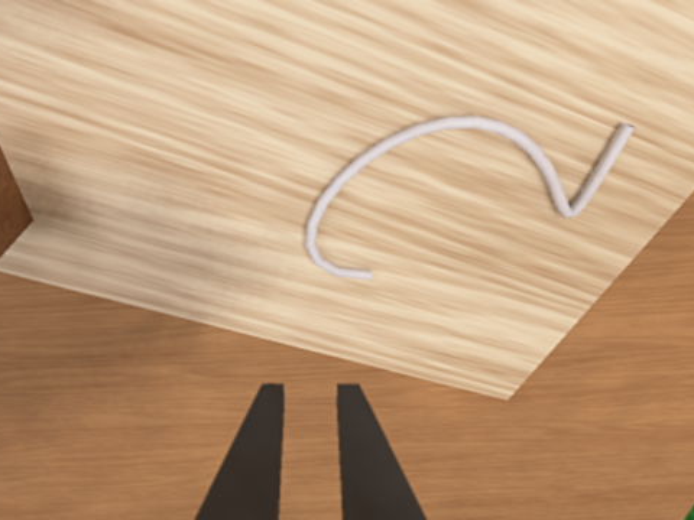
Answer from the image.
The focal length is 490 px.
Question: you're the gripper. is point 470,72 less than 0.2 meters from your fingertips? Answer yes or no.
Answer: Yes.

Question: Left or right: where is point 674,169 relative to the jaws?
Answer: right

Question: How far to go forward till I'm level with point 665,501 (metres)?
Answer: 0.086

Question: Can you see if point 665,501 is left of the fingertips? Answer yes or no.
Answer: No.

